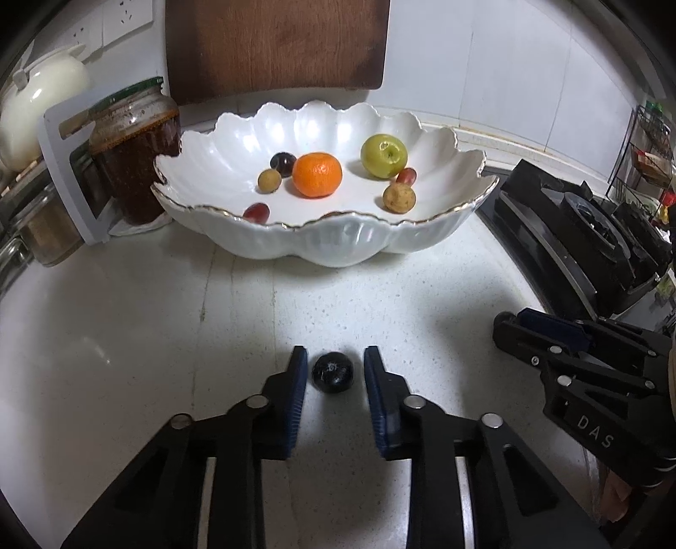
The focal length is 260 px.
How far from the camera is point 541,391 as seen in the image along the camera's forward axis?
120 mm

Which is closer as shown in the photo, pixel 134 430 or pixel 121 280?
pixel 134 430

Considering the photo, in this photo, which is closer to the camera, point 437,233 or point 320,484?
point 320,484

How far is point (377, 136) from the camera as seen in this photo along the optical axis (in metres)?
0.224

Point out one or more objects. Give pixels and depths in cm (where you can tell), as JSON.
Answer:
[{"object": "wooden cutting board", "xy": [275, 42]}, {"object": "scalloped white bowl", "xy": [338, 253], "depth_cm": 12.8}, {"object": "green apple", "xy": [383, 156], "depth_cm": 22.4}, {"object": "cream teapot", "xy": [38, 110]}]

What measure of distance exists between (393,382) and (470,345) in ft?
0.264

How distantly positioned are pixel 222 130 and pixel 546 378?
1.119 feet

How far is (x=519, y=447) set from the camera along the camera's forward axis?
4.9cm

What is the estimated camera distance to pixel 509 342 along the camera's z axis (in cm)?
12.6

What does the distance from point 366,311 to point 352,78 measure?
0.919 feet

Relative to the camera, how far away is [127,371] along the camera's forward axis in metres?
0.121

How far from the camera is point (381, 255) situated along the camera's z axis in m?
0.191

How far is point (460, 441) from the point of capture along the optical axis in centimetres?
6.1

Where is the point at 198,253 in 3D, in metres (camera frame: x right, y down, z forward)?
(-0.110, -0.027, 0.188)

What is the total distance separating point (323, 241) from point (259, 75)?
0.265 m

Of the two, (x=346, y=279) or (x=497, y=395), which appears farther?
(x=346, y=279)

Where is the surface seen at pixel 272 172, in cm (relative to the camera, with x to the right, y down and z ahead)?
(-5.7, -10.5, 21.8)

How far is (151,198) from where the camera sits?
0.198 m
